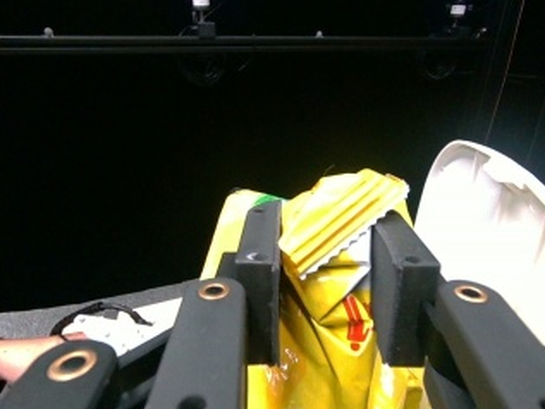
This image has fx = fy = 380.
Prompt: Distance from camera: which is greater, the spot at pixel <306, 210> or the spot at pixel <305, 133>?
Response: the spot at pixel <305, 133>

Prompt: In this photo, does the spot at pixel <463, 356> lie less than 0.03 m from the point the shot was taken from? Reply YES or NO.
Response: NO

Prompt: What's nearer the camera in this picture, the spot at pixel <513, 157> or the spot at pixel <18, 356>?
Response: the spot at pixel <18, 356>

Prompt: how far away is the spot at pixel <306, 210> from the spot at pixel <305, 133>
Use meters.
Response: 1.20 m

